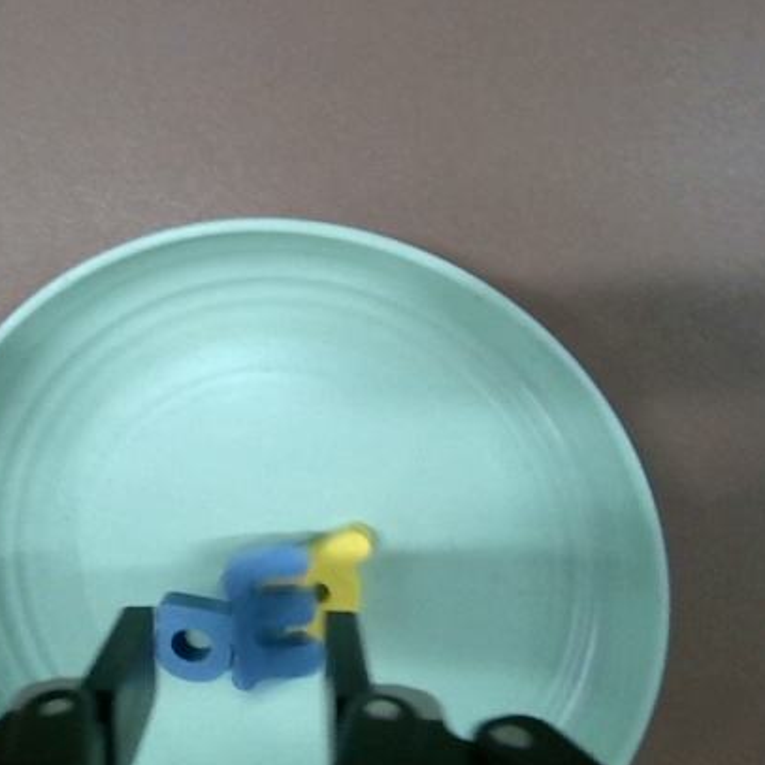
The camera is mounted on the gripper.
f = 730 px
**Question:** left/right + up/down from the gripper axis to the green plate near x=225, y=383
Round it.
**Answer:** 0.01 m to the left; 0.06 m up

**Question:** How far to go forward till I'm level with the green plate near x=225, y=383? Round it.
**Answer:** 0.04 m

